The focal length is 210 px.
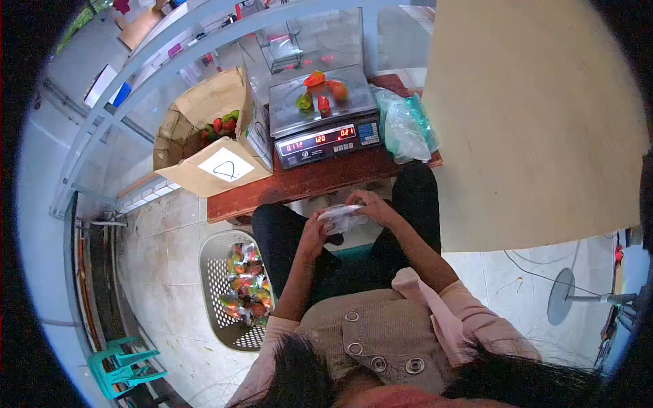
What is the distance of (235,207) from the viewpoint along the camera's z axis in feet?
2.258

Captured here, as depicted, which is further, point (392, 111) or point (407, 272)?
point (392, 111)

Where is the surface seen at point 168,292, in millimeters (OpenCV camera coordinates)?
(-1224, 679, 1047)

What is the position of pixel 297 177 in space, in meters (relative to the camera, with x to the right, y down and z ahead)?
(-0.125, -0.072, 0.675)

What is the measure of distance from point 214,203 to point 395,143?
66.6cm

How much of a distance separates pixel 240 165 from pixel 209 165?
97 millimetres

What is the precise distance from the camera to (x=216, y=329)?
2.028ft

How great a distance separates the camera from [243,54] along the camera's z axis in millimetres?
2767

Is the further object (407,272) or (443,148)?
(443,148)

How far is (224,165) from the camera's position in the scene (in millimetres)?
530

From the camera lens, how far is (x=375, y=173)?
25.38 inches

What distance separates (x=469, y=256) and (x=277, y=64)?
4.097 meters

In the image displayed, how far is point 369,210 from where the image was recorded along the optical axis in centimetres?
51.9

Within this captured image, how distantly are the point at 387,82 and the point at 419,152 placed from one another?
0.334 metres

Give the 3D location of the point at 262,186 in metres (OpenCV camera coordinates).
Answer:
(-0.252, -0.046, 0.689)

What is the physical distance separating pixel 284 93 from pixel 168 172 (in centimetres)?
45.9

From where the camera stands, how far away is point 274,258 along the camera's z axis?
0.563 metres

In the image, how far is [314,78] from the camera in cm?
59.4

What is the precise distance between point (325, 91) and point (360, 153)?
233 mm

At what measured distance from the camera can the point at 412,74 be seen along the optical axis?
3.915 feet
